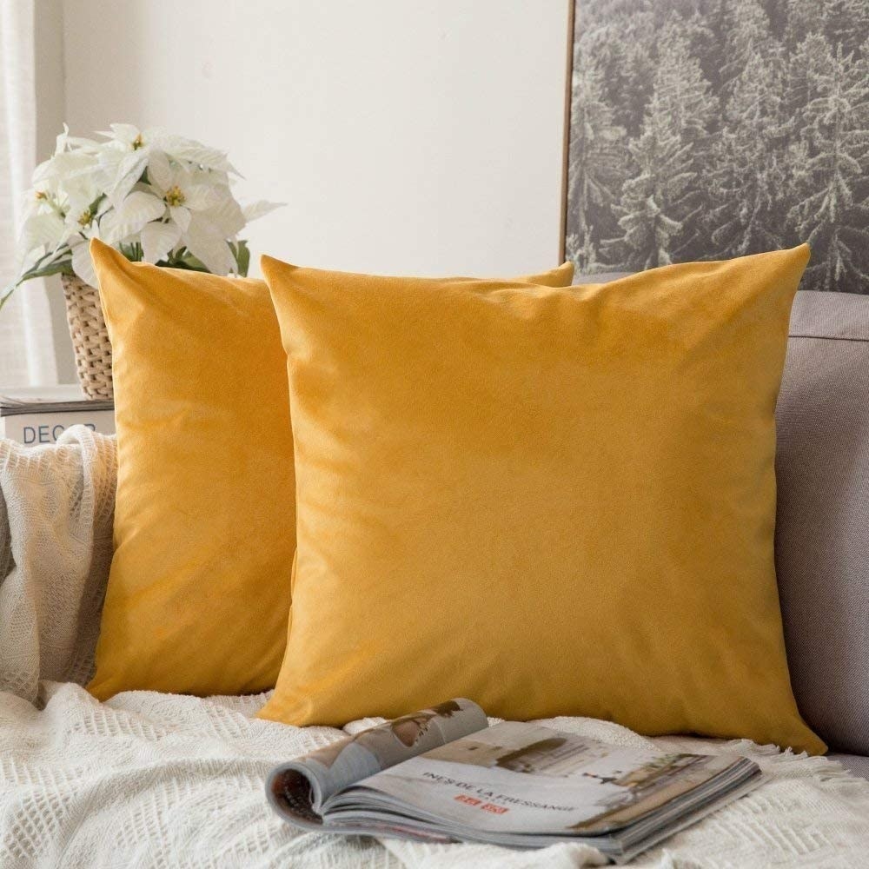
Question: What's the z-distance of the open magazine from the camera? Report lengths in metres. Return JSON.
Answer: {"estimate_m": 1.22}

Question: i need the depth for the woven wicker basket
Report lengths in metres. Return JSON.
Answer: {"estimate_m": 1.84}

Question: How far do you reckon the woven wicker basket near column 89, row 337 is from the open magazine near column 500, row 786? Report lengths in metres. Return JSON.
Answer: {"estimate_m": 0.83}

Question: When you look at this picture and think about how far things are from the camera, which would you say is nearer, the yellow velvet pillow near column 539, row 498 or the point at column 841, row 153? Return JSON.
Answer: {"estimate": "yellow velvet pillow near column 539, row 498"}

Question: How far is the point at column 781, row 660 from me, looking through this camera? Report lengths in metres. Return JSON.
Answer: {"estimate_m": 1.42}

Question: Find the real distance, not the image one, between the point at column 230, row 569 and the yellow velvet pillow near column 539, row 498. Report lengths in metres. Return JSON.
Answer: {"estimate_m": 0.30}

